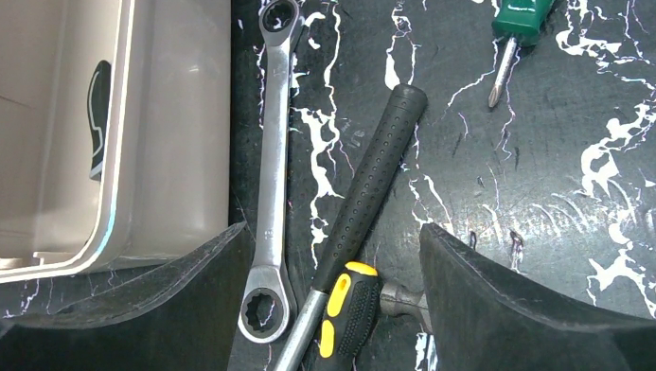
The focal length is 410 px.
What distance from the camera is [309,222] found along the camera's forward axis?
0.256 m

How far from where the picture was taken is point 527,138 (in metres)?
0.218

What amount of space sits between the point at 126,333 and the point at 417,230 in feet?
0.603

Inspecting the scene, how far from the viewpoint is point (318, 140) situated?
26.6cm

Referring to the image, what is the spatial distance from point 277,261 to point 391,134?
101mm

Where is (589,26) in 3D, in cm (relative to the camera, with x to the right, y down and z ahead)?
(14.3, -8.7, 21.8)

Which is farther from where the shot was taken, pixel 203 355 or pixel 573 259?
pixel 573 259

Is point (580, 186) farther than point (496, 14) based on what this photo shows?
No

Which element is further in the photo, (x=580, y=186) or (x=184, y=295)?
(x=580, y=186)

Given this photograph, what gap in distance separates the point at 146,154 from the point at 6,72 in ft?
0.771

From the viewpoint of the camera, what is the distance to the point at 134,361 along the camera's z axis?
6.7 centimetres

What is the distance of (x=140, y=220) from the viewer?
0.189 m

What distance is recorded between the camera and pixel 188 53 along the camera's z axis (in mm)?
244

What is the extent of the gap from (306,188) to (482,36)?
14.1 cm

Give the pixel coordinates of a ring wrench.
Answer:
(273,167)

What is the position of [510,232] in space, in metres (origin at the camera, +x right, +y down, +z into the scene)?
(0.095, 0.024, 0.211)

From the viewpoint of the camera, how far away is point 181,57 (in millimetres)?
235

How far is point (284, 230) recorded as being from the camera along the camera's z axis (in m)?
0.256

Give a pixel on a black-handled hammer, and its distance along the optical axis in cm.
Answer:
(366,177), 23.0 cm
